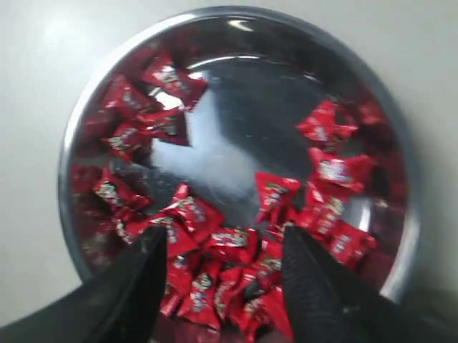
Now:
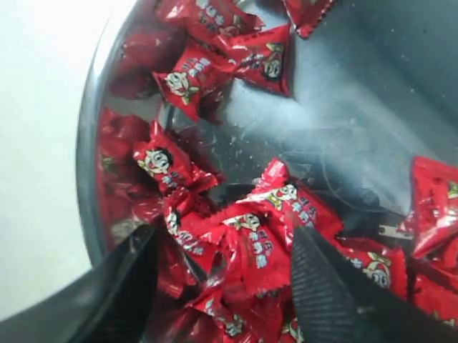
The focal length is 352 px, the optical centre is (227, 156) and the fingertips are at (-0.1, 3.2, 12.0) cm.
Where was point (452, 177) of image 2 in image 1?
[271, 179]
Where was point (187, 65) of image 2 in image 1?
[121, 132]
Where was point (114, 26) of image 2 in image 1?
[76, 114]
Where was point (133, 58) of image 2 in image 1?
[89, 131]
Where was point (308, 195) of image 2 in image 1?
[201, 202]
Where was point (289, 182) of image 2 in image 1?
[189, 195]
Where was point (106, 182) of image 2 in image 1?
[78, 212]
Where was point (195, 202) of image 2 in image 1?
[135, 216]
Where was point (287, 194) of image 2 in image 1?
[188, 201]
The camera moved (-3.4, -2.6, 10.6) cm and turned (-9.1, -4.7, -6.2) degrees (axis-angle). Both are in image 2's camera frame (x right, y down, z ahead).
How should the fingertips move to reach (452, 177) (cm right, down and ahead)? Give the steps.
In image 1: (271, 179)
Lens distortion: small
Without the rotation = (271, 179) rotated by (9.1, 4.7, 6.2) degrees = (301, 129)
Shift in x = 301 − 452 = -151 px
Pixels from centre = 301 − 227 = 74 px
Depth = (focal length × move right − pixels from centre × move ahead) ÷ shift = (352 × (-3.4) − 74 × 10.6) ÷ (-151) = (-1196.8 − 784.4) ÷ (-151) = -1981.2 ÷ (-151) = 13.1 cm
Right of the camera = (x − centre x) × depth ÷ focal length = (452 − 227) × 13.1 ÷ 352 = 8.4 cm
Down from the camera = (y − centre y) × depth ÷ focal length = (177 − 156) × 13.1 ÷ 352 = 0.8 cm
From the fingertips = (right, down, depth) − fingertips = (8.4, 0.8, 13.1) − (-0.1, 3.2, 12.0) = (8.5, -2.4, 1.1) cm
Would closing now pinch that exact spot? no
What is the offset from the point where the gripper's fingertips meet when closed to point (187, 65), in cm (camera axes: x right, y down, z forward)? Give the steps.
In image 1: (121, 132)
Lens distortion: small
Without the rotation = (121, 132) rotated by (9.1, 4.7, 6.2) degrees = (156, 66)
Shift in x = 156 − 187 = -31 px
Pixels from centre = 156 − 227 = -71 px
Depth = (focal length × move right − pixels from centre × move ahead) ÷ shift = (352 × (-3.4) − (-71) × 10.6) ÷ (-31) = (-1196.8 − (-752.6)) ÷ (-31) = -444.2 ÷ (-31) = 14.3 cm
Right of the camera = (x − centre x) × depth ÷ focal length = (187 − 227) × 14.3 ÷ 352 = -1.6 cm
Down from the camera = (y − centre y) × depth ÷ focal length = (65 − 156) × 14.3 ÷ 352 = -3.7 cm
From the fingertips = (right, down, depth) − fingertips = (-1.6, -3.7, 14.3) − (-0.1, 3.2, 12.0) = (-1.5, -6.9, 2.3) cm
Would closing now pinch that exact spot? no
